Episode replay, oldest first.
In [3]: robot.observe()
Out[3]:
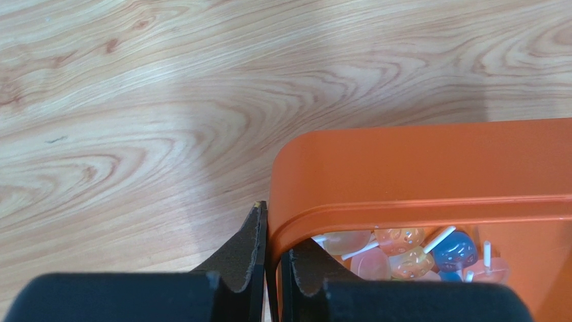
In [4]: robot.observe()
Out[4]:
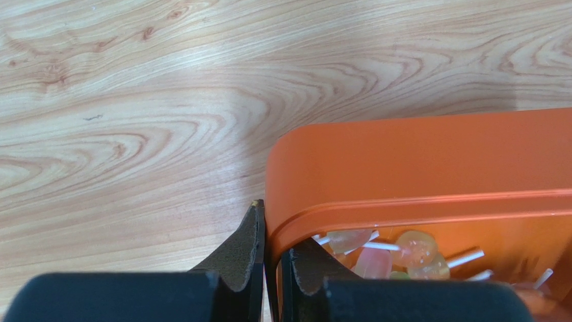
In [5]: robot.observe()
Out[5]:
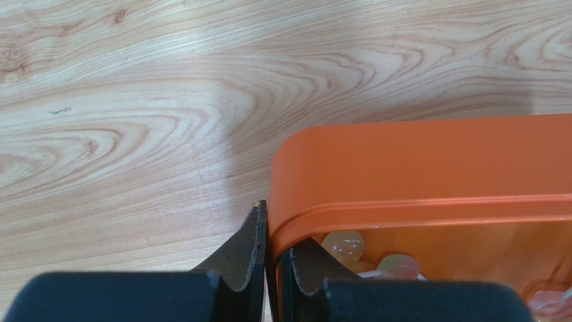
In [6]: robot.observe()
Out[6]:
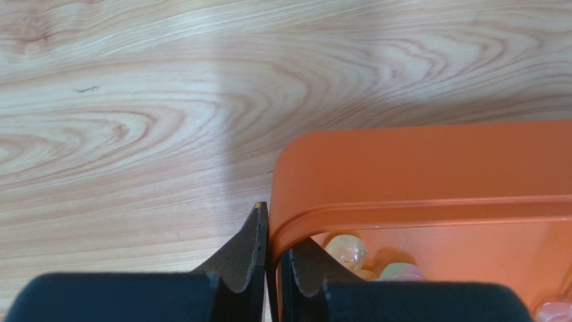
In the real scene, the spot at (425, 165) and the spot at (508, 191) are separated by 0.024 metres, point to point.
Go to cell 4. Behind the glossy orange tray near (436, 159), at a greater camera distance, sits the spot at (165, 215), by 0.119 metres.
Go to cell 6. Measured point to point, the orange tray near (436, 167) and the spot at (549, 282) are 0.135 metres apart.
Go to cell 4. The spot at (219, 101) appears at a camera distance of 0.215 metres.
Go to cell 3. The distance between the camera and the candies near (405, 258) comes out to 0.184 metres.
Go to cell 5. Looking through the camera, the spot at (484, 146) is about 0.113 metres away.
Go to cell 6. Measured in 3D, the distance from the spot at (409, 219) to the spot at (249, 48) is 0.117 metres.
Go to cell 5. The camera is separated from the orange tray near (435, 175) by 0.103 metres.
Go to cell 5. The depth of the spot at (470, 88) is 0.201 metres.
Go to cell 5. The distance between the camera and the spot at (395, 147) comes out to 0.115 metres.
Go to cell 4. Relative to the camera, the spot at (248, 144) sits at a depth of 0.220 metres.
